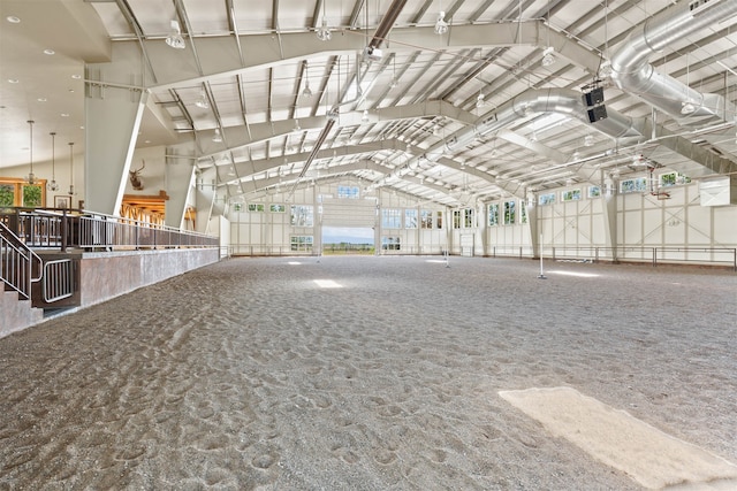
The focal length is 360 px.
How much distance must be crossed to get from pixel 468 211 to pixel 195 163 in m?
33.4

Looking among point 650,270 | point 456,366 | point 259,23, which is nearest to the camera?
point 456,366

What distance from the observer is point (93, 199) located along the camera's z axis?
33.8 ft

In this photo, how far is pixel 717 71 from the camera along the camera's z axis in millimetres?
13820

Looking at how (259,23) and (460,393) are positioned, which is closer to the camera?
(460,393)

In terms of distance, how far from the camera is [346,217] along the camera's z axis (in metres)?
43.1

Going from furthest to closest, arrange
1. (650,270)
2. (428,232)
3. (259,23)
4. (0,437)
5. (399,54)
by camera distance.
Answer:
(428,232) > (650,270) > (399,54) > (259,23) > (0,437)

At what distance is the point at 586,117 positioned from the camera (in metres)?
14.3

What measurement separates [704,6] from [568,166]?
1880cm

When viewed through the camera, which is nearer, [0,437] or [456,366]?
[0,437]

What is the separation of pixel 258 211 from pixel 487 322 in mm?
36718

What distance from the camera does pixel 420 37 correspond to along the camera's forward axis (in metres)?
12.1

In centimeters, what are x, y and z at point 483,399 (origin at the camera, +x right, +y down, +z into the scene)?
(99, 133, 309)

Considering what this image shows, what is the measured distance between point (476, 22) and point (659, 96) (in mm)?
6462

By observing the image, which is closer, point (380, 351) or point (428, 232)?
point (380, 351)

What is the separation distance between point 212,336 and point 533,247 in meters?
33.0

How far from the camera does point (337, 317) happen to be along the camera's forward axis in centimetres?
652

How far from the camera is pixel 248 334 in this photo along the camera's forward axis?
536 centimetres

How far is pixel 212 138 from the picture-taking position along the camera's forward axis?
18859 millimetres

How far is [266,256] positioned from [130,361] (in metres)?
35.5

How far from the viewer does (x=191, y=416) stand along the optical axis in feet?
9.07

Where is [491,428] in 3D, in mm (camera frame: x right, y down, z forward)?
(886, 1322, 2596)

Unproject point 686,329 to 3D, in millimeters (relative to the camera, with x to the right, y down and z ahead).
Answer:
(5021, 1326, 5668)
